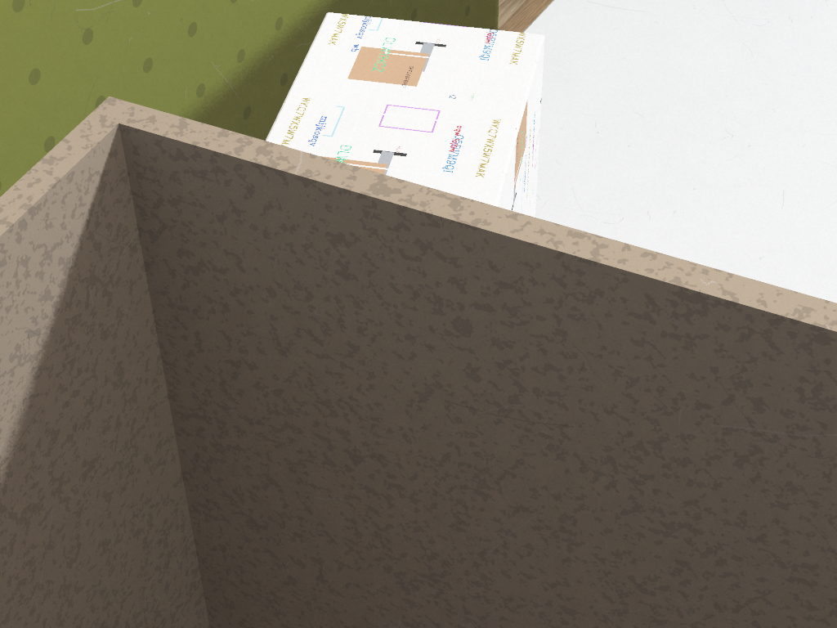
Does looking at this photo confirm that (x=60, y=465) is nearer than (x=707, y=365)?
No

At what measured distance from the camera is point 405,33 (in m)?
0.418

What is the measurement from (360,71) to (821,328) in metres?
0.166

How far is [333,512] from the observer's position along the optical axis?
1.303 feet

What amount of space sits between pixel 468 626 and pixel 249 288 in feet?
0.381

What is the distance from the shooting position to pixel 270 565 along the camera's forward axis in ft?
1.405

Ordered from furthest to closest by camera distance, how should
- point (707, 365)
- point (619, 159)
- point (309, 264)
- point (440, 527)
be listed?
1. point (619, 159)
2. point (440, 527)
3. point (309, 264)
4. point (707, 365)

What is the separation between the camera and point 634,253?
0.990 ft

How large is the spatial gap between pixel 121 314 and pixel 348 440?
6.4 centimetres

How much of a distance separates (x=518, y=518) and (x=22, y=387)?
121 millimetres

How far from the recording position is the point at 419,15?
130.8 centimetres

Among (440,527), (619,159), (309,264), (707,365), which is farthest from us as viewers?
(619,159)

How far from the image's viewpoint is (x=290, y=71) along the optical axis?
3.754 ft

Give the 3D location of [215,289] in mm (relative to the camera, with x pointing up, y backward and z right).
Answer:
(6, -359, -49)

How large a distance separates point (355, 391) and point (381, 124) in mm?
73

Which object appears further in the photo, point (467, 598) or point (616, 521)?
point (467, 598)

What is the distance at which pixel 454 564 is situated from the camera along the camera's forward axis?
0.388 metres

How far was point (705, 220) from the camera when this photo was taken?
654mm

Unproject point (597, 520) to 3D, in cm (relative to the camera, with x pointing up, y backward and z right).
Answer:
(-4.8, -35.1, 4.2)

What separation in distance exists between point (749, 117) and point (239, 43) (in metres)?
0.467

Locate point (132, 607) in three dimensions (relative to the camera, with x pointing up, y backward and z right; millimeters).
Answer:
(-81, -414, -79)

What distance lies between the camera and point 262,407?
1.251 feet

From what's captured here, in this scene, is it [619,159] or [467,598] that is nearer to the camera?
[467,598]
